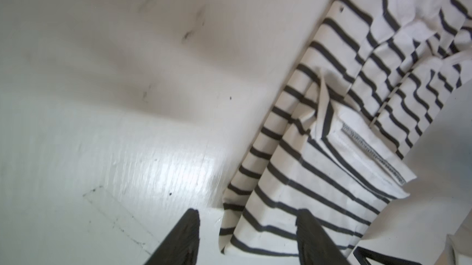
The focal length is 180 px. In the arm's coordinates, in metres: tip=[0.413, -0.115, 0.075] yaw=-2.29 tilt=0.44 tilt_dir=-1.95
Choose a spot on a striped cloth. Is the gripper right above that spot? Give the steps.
Striped cloth: pixel (414, 29)
Spot straight below the gripper: (214, 159)
Offset right in the picture ~ 0.194 m
Offset up in the picture ~ 0.096 m
Picture right, in the arm's axes = (cos(yaw), sin(yaw)) = (cos(-2.29), sin(-2.29)) = (-0.659, -0.752)
Picture up, in the arm's axes = (-sin(yaw), cos(yaw)) = (0.752, -0.659)
Move = offset right * picture right + offset up * picture up = 0.194 * (-0.659, -0.752) + 0.096 * (0.752, -0.659) = (-0.056, -0.209) m
New position = tip + move = (0.413, -0.115) + (-0.056, -0.209) = (0.357, -0.324) m
Length of the move = sqrt((-0.056)**2 + (-0.209)**2) = 0.216 m
Lined up (within 0.02 m)? 0.216 >= 0.02, so no
